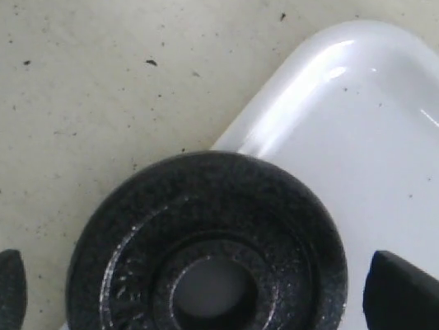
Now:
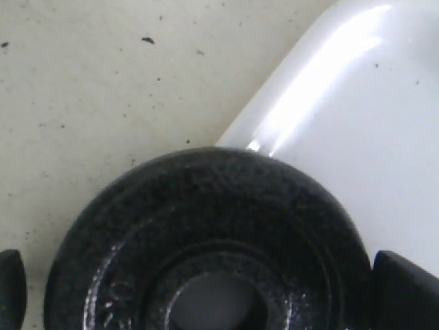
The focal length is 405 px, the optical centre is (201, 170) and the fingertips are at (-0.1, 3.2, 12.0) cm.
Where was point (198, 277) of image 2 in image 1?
[202, 260]
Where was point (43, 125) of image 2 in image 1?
[57, 133]
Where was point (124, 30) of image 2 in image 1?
[132, 54]
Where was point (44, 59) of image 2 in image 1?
[61, 76]
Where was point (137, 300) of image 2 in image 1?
[148, 276]
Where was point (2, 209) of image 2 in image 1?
[18, 206]
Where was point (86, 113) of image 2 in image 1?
[96, 123]
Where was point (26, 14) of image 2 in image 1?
[47, 37]
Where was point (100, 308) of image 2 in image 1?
[115, 281]
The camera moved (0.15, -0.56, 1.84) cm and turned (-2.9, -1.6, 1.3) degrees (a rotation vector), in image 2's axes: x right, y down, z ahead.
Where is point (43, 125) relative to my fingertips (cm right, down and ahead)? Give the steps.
Same point in image 1: (57, 133)
Lens distortion: small
With the camera's turn undone = (57, 133) rotated by (2.9, 1.6, -1.3) degrees = (68, 116)
Disparity in x = 68 - 43 = 25 px
Pixels from centre = 68 - 201 = -133 px
Depth = (focal length · move right - pixels from centre · move ahead) / disparity = (405 · 0.15 - (-133) · 1.84) / 25 = (60.75 - (-244.72)) / 25 = 305.47 / 25 = 12.2 cm
Right of the camera = (x - centre x) · depth / focal length = (43 - 201) · 12.2 / 405 = -4.8 cm
Down from the camera = (y - centre y) · depth / focal length = (125 - 170) · 12.2 / 405 = -1.4 cm
Offset = (right, down, depth) - fingertips = (-4.8, -1.4, 12.2) - (-0.1, 3.2, 12.0) = (-4.7, -4.6, 0.2) cm
Is that point where the fingertips would close? no
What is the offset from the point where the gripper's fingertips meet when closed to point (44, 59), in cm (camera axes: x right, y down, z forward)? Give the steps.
Same point in image 1: (61, 76)
Lens distortion: small
With the camera's turn undone = (61, 76) rotated by (2.9, 1.6, -1.3) degrees = (70, 58)
Disparity in x = 70 - 44 = 26 px
Pixels from centre = 70 - 201 = -131 px
Depth = (focal length · move right - pixels from centre · move ahead) / disparity = (405 · 0.15 - (-131) · 1.84) / 26 = (60.75 - (-241.04)) / 26 = 301.79 / 26 = 11.6 cm
Right of the camera = (x - centre x) · depth / focal length = (44 - 201) · 11.6 / 405 = -4.5 cm
Down from the camera = (y - centre y) · depth / focal length = (59 - 170) · 11.6 / 405 = -3.2 cm
Offset = (right, down, depth) - fingertips = (-4.5, -3.2, 11.6) - (-0.1, 3.2, 12.0) = (-4.4, -6.4, -0.4) cm
Is that point where the fingertips would close? no
